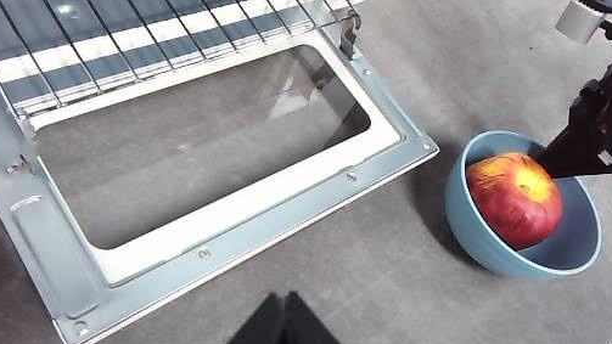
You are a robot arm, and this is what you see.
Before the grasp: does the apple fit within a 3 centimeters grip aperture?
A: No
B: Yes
A

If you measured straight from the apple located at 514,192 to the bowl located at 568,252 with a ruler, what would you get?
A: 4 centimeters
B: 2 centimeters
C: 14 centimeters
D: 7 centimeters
D

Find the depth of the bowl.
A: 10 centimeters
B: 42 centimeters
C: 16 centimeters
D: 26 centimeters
B

